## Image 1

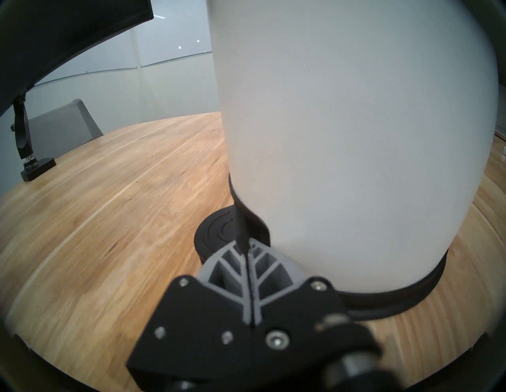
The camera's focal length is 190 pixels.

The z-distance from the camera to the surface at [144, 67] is eighty-nine inches.
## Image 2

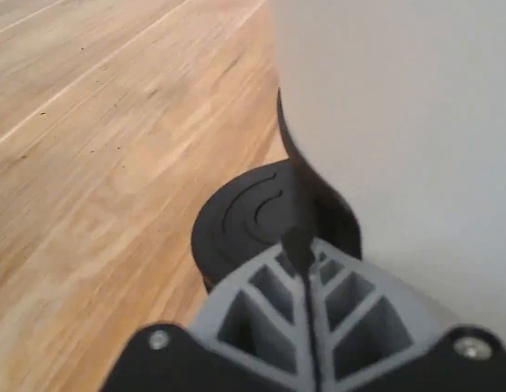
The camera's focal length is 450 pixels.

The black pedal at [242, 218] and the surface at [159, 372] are three inches apart.
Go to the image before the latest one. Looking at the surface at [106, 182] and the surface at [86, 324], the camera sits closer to the surface at [86, 324].
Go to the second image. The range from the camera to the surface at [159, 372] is three inches.
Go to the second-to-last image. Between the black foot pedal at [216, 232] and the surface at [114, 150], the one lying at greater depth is the surface at [114, 150].
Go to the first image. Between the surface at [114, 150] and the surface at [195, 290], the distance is twenty-one inches.
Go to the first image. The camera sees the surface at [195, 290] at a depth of three inches.
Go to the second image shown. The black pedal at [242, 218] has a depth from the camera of six inches.
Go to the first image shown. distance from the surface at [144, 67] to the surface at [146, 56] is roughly five inches
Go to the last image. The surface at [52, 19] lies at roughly nineteen inches from the camera.
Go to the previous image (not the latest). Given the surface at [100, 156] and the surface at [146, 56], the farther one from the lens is the surface at [146, 56].
